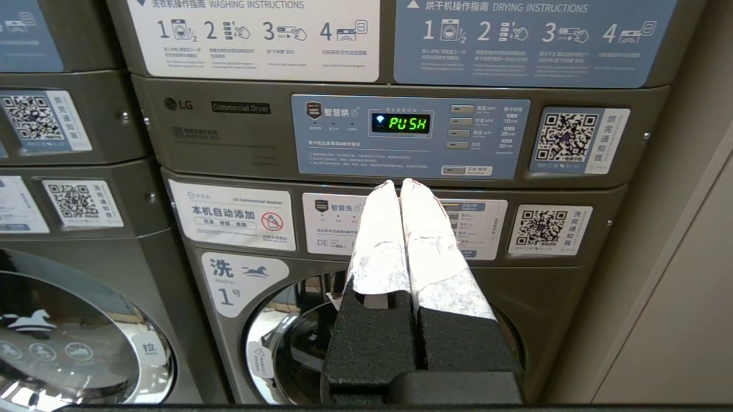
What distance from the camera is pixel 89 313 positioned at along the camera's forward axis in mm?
717

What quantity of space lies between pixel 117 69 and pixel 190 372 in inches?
24.78

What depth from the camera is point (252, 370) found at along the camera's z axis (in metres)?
0.743

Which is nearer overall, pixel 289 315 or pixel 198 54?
pixel 198 54

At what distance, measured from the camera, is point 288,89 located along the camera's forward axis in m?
0.437

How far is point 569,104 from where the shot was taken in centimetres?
43.3

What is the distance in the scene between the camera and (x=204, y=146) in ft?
1.617

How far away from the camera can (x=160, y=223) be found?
0.627 metres

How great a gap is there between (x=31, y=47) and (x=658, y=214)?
854 mm

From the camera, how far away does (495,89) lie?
424 millimetres

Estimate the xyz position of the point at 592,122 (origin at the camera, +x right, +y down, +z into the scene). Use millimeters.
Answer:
(266, -100, 444)

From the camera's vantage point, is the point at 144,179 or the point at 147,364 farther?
the point at 147,364

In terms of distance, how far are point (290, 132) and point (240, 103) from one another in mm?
68

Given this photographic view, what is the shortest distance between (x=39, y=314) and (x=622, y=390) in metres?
1.121

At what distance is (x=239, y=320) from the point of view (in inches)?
26.46

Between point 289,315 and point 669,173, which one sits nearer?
point 669,173

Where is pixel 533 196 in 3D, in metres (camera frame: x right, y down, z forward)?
(0.219, -0.013, 0.499)

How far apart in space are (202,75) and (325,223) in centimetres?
24.3

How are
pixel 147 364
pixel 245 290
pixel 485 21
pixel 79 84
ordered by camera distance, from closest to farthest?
pixel 485 21
pixel 79 84
pixel 245 290
pixel 147 364

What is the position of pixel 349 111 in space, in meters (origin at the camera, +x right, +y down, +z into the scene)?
(-0.023, -0.112, 0.445)

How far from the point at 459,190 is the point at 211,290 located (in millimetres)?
452

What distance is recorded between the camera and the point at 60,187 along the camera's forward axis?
566 millimetres

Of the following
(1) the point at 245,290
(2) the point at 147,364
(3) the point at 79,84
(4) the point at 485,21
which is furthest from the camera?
(2) the point at 147,364
